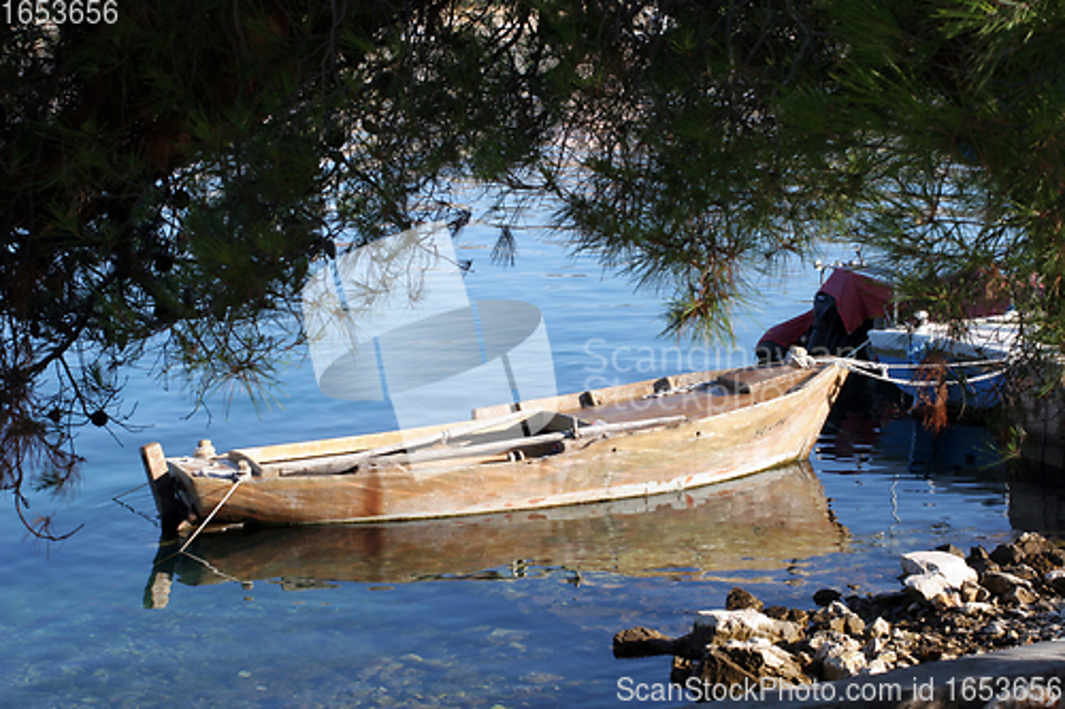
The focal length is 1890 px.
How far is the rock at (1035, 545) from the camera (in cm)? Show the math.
Edges: (1016, 546), (1053, 543)
Actual size ≈ 29.4 cm
Size in the image = √((1053 − 1016)² + (546 − 543)²) = 37 px
Distance from the camera = focal length × actual size / size in the image = 1890 × 29.4 / 37 = 1501.8 cm
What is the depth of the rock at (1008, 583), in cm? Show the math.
Edges: (981, 575), (1031, 587)
Actual size ≈ 36.2 cm
Size in the image = √((1031 − 981)² + (587 − 575)²) = 51 px
Distance from the camera = focal length × actual size / size in the image = 1890 × 36.2 / 51 = 1341.5 cm
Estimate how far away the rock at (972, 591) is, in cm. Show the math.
Edges: (959, 593), (989, 593)
Actual size ≈ 20.3 cm
Size in the image = 989 − 959 = 30 px
Distance from the camera = focal length × actual size / size in the image = 1890 × 20.3 / 30 = 1278.9 cm
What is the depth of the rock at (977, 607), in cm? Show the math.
Edges: (959, 609), (996, 609)
Actual size ≈ 24.6 cm
Size in the image = 996 − 959 = 37 px
Distance from the camera = focal length × actual size / size in the image = 1890 × 24.6 / 37 = 1256.6 cm
